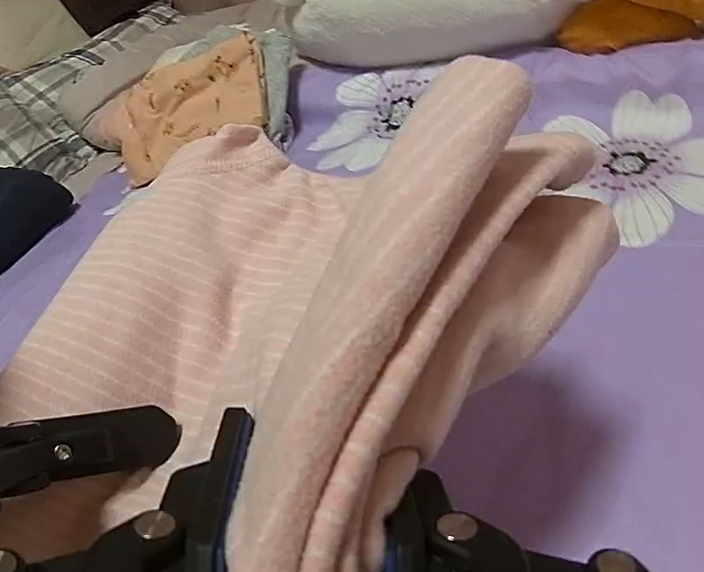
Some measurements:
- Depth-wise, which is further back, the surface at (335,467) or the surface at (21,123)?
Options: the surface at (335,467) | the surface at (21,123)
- the surface at (21,123)
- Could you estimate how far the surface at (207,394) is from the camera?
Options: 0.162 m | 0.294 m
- 0.162 m
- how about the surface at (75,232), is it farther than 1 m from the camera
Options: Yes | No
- No
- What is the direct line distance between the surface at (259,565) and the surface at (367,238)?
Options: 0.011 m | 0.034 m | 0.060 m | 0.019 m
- 0.060 m
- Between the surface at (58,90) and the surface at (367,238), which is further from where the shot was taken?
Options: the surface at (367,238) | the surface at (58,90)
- the surface at (58,90)
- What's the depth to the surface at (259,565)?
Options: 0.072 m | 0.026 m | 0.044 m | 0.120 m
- 0.072 m
